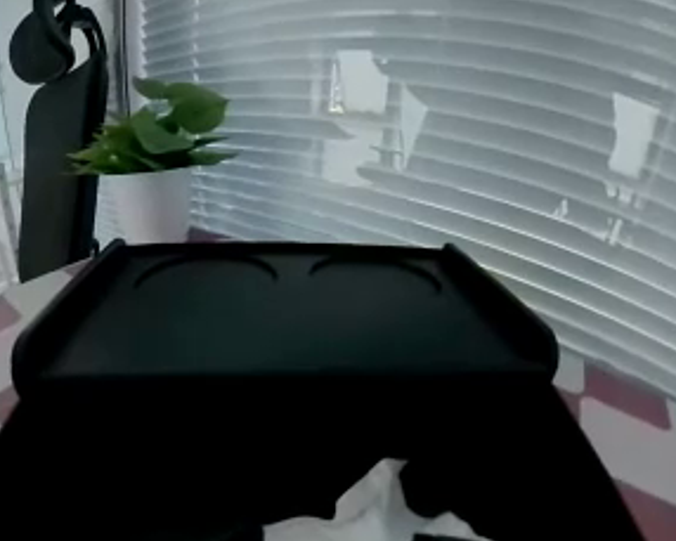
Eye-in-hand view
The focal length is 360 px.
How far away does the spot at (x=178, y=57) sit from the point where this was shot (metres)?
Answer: 0.535 m.
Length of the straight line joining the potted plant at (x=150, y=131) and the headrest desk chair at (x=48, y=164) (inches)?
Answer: 13.4 in.
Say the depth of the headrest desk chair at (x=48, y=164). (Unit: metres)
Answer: 0.517 m.
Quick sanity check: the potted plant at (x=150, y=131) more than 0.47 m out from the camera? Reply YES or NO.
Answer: NO.
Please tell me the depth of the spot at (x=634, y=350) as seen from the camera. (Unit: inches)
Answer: 11.1 in.
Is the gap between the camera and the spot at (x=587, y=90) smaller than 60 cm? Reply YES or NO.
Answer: YES.
